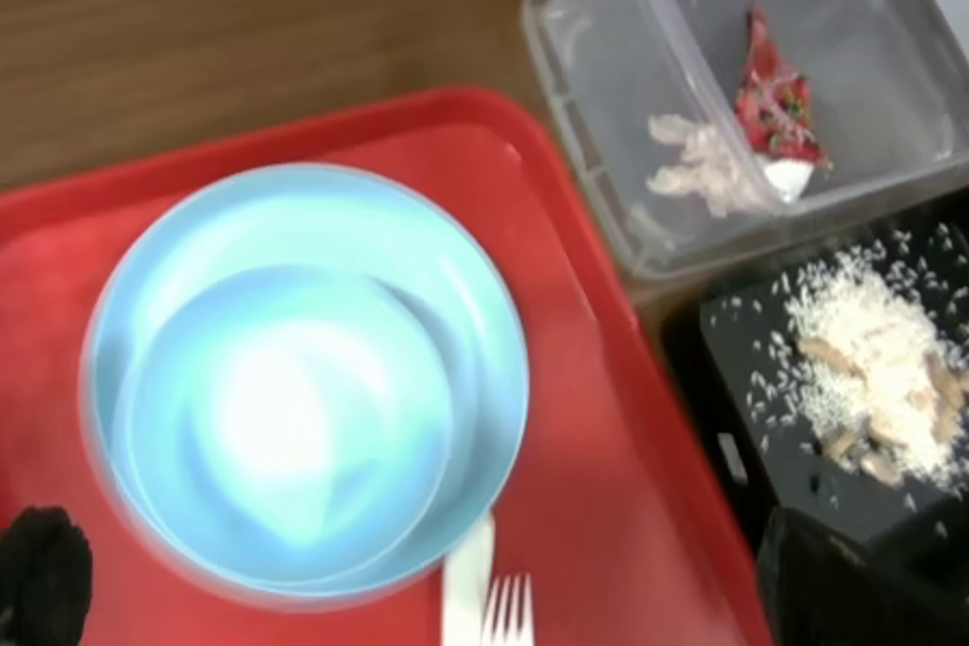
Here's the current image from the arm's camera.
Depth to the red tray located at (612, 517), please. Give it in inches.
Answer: 12.9
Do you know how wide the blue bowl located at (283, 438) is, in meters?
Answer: 0.139
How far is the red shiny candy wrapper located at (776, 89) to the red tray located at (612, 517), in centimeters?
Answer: 26.0
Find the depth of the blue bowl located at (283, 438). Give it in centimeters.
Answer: 29.7
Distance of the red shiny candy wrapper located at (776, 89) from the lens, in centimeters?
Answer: 39.8
